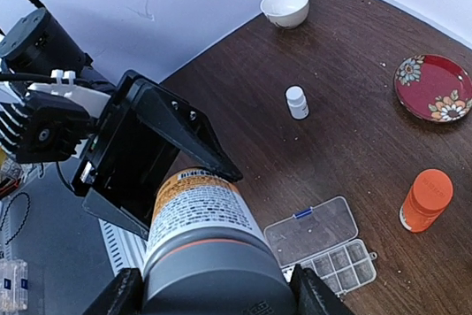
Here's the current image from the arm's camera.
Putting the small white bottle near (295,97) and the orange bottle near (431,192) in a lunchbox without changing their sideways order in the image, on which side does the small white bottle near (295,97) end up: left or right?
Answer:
Left.
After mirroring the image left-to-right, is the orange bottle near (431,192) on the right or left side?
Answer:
Left.
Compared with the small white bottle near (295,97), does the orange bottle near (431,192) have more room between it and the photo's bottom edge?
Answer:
No.
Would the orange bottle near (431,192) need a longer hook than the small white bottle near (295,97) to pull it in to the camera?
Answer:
No.
